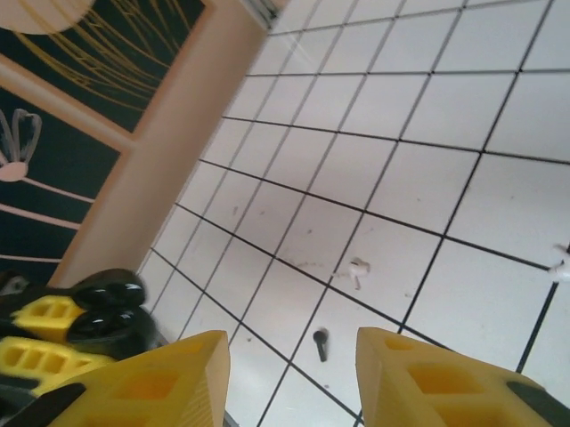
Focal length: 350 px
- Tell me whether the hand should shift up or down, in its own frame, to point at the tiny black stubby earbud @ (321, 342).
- down
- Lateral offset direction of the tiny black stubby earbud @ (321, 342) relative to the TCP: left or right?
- right
